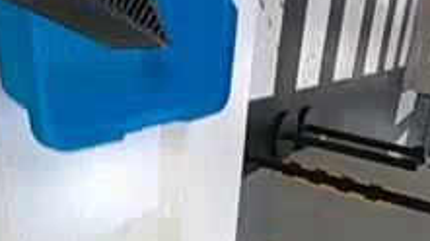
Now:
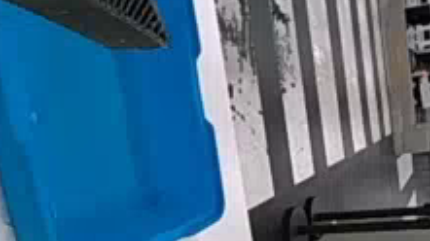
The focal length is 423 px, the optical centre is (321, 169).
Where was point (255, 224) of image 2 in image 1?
[250, 123]
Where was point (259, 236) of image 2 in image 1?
[250, 135]
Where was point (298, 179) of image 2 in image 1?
[300, 86]
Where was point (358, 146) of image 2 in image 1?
[369, 70]
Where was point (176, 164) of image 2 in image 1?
[188, 41]
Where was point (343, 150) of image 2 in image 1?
[353, 69]
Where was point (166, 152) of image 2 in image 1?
[180, 25]
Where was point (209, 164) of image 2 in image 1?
[223, 52]
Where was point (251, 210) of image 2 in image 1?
[249, 107]
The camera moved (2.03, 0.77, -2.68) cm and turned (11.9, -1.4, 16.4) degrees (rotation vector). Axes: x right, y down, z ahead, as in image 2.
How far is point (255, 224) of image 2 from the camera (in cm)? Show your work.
In image 1: (250, 123)
Lens distortion: small
Corrected for the turn = (250, 123) rotated by (-11.9, 1.4, -16.4) degrees = (263, 230)
Disparity in x = 263 - 255 = 8 px, too small to triangulate
Estimated depth ~ 232.1 cm
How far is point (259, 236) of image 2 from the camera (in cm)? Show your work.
In image 1: (250, 135)
Lens distortion: small
Corrected for the turn = (250, 135) rotated by (-11.9, 1.4, -16.4) degrees = (266, 242)
Disparity in x = 266 - 259 = 7 px, too small to triangulate
Estimated depth ~ 236.0 cm
